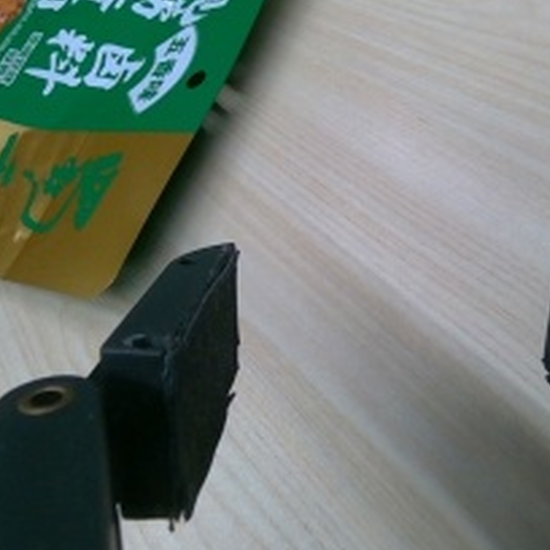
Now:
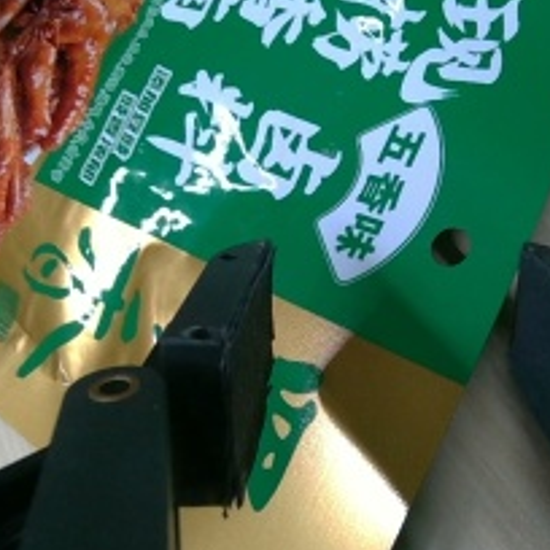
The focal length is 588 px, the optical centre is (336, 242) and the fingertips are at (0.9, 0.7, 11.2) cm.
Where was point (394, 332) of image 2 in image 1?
[162, 123]
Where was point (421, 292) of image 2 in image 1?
[179, 102]
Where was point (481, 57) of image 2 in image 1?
out of view
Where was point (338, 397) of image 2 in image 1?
[131, 163]
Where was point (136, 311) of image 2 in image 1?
[12, 169]
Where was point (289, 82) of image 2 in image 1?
[116, 28]
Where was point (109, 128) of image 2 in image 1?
out of view
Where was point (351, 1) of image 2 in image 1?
out of view
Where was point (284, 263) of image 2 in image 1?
[107, 116]
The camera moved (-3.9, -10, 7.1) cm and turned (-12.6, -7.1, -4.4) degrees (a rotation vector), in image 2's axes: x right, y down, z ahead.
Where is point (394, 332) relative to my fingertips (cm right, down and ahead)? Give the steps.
Same point in image 1: (162, 123)
Lens distortion: small
Corrected for the turn = (162, 123) rotated by (12.6, 7.1, 4.4) degrees = (244, -26)
Disparity in y = -26 - 332 = -358 px
Pixels from centre = -26 - 242 = -268 px
Depth = (focal length * move down - pixels from centre * move ahead) / disparity = (588 * (-10) - (-268) * 7.1) / (-358) = (-5880 - (-1902.8)) / (-358) = -3977.2 / (-358) = 11.1 cm
Right of the camera = (x - centre x) * depth / focal length = (394 - 336) * 11.1 / 588 = 1.1 cm
Down from the camera = (y - centre y) * depth / focal length = (332 - 242) * 11.1 / 588 = 1.7 cm
From the fingertips = (right, down, depth) - fingertips = (1.1, 1.7, 11.1) - (0.9, 0.7, 11.2) = (0.2, 1.0, -0.1) cm
If I closed now, would that point be between the fingertips? yes
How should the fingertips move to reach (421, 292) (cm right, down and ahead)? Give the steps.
Same point in image 1: (179, 102)
Lens distortion: small
Corrected for the turn = (179, 102) rotated by (12.6, 7.1, 4.4) degrees = (262, -49)
Disparity in y = -49 - 292 = -341 px
Pixels from centre = -49 - 242 = -291 px
Depth = (focal length * move down - pixels from centre * move ahead) / disparity = (588 * (-10) - (-291) * 7.1) / (-341) = (-5880 - (-2066.1)) / (-341) = -3813.9 / (-341) = 11.2 cm
Right of the camera = (x - centre x) * depth / focal length = (421 - 336) * 11.2 / 588 = 1.6 cm
Down from the camera = (y - centre y) * depth / focal length = (292 - 242) * 11.2 / 588 = 1.0 cm
From the fingertips = (right, down, depth) - fingertips = (1.6, 1.0, 11.2) - (0.9, 0.7, 11.2) = (0.7, 0.3, 0.0) cm
If I closed now, would that point be between the fingertips? yes
